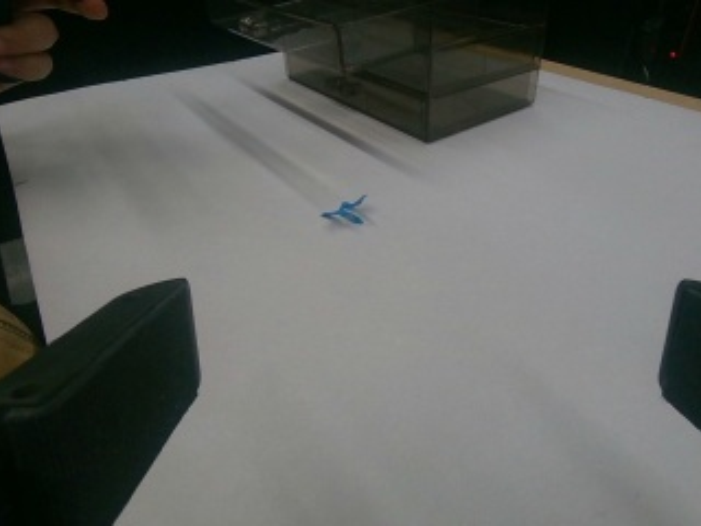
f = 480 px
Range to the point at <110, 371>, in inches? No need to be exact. 3 in
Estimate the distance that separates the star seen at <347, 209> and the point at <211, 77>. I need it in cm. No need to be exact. 33 cm
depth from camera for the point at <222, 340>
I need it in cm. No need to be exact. 22 cm
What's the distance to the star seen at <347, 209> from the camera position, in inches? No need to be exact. 12 in
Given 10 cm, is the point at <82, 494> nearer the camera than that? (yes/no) yes
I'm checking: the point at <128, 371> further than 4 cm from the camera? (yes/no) yes
